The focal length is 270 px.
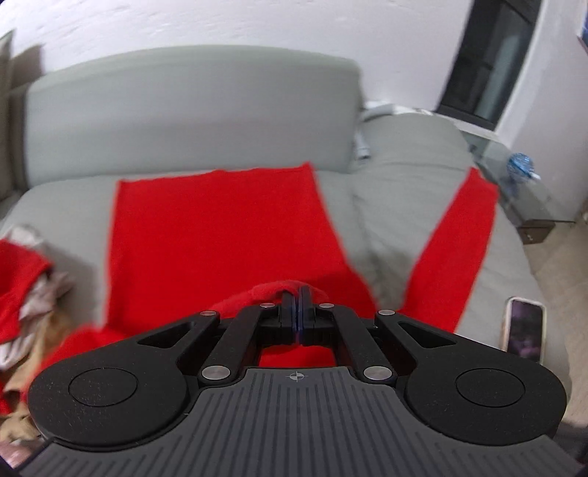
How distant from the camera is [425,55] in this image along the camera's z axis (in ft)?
2.06

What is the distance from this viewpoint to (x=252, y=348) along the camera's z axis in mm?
79

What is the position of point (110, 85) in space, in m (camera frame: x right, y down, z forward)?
(-0.423, -0.326, 0.438)

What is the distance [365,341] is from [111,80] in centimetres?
67.6

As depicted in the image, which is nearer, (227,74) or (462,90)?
(227,74)

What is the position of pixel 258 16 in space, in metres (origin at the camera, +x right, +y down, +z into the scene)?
(-0.100, -0.517, 0.505)

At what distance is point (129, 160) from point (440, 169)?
0.67 meters

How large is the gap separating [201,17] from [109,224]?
526 mm

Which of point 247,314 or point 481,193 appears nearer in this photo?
point 247,314

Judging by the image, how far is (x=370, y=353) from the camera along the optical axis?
0.226 ft

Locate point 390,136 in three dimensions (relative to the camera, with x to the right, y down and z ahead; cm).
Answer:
(20.9, -22.1, 58.8)

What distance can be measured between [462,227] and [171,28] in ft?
2.57

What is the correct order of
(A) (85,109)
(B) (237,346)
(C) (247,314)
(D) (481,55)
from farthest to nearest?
(D) (481,55) > (A) (85,109) > (C) (247,314) > (B) (237,346)

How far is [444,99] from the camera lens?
0.86 m

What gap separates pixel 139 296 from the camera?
0.32m

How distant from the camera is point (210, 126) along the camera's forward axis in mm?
530

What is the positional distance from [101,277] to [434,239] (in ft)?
1.72

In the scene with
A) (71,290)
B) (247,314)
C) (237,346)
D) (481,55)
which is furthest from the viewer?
(481,55)

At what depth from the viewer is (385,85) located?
2.266 ft

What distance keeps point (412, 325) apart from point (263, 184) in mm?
468

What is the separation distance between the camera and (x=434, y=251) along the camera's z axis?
39.3 cm

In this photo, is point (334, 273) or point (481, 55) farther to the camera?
point (481, 55)

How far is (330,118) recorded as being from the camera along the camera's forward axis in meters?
0.58
